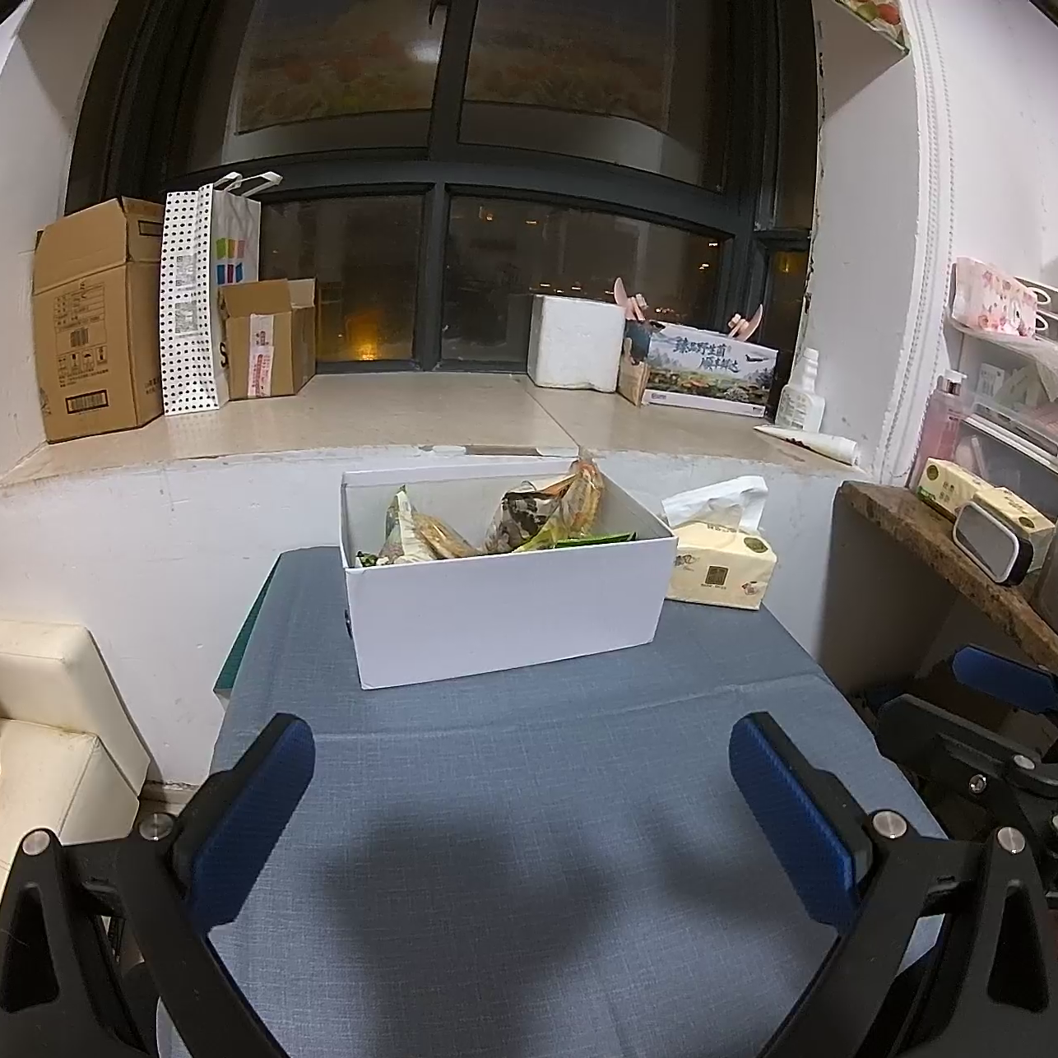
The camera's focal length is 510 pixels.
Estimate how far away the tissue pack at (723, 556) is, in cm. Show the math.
Physical size ≈ 9.0 cm
Edges: (717, 605), (727, 527)
Size in pixels = √((727 − 717)² + (605 − 527)²) = 79 px
Distance from the camera = focal length × physical size ÷ size in pixels = 510 × 9.0 ÷ 79 = 58.1 cm
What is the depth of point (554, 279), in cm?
99.1
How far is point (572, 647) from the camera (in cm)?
45.9
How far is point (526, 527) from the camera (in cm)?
50.2
